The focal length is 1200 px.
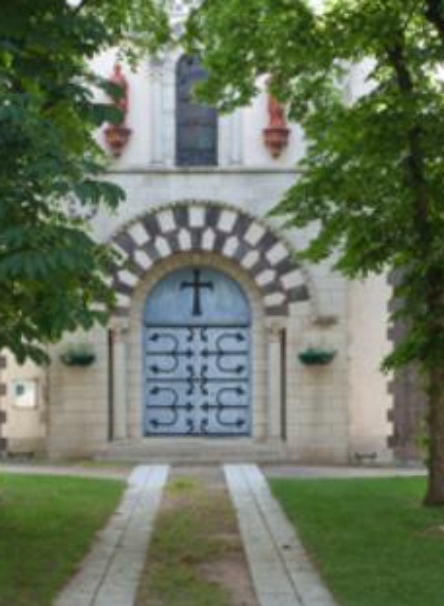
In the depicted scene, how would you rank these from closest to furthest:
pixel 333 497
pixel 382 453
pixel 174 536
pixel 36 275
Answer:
pixel 36 275 < pixel 174 536 < pixel 333 497 < pixel 382 453

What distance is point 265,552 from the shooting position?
14.1 m

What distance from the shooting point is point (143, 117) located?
2706 cm

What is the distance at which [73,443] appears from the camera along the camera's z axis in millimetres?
26574

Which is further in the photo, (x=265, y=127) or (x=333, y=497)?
(x=265, y=127)

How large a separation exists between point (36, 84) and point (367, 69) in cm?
1828

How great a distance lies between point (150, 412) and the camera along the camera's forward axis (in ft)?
89.6

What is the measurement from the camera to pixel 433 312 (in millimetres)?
17199

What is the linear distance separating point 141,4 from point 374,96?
363 cm

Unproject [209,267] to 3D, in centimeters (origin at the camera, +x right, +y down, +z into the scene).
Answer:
(-29, -78, 2750)

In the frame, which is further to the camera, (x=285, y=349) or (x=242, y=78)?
(x=285, y=349)

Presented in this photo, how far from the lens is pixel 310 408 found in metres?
26.5

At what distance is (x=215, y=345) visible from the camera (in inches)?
1075

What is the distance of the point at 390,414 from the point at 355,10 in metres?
12.6

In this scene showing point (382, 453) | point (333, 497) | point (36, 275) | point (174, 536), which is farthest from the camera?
point (382, 453)

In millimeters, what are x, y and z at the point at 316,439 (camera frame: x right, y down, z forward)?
(2098, 3035, 26468)

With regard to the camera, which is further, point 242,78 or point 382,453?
point 382,453

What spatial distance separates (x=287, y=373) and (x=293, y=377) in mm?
156

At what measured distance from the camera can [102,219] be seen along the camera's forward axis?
27.2 metres

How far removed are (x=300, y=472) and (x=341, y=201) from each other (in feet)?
27.1

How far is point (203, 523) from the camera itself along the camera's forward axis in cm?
1664

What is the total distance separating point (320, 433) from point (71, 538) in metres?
12.2

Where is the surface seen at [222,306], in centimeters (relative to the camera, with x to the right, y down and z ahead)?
(2, 10, 2746)
